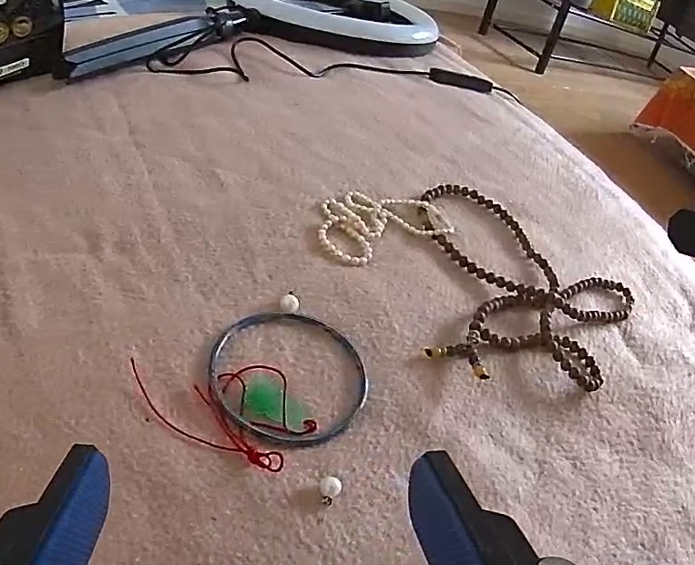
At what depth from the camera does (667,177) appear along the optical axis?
148.8cm

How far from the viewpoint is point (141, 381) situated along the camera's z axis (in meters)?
0.223

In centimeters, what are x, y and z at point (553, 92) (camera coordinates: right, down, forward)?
(68.7, -61.5, 167.9)

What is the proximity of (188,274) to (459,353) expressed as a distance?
14.2 cm

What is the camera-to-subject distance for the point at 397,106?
47.9cm

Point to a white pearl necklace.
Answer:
(348, 225)

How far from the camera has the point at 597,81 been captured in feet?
6.487

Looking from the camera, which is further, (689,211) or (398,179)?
(398,179)

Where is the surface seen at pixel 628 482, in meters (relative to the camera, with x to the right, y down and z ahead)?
(0.151, 0.100, 0.254)

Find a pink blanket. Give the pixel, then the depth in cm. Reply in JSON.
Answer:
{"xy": [89, 213], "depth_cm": 28.7}

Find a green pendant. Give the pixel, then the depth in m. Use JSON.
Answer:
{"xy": [274, 403], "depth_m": 0.234}

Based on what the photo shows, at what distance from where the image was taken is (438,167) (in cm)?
41.4

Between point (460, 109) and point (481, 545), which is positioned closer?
point (481, 545)

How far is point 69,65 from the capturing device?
14.66 inches

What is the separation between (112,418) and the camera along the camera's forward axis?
0.206 m

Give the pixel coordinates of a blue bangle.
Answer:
(358, 366)

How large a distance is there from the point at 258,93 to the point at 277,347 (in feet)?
0.855

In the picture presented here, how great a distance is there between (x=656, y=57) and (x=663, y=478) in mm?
3257

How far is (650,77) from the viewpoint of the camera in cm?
241.4

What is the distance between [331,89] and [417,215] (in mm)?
176

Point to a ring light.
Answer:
[333, 15]

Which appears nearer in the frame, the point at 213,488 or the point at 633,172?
the point at 213,488
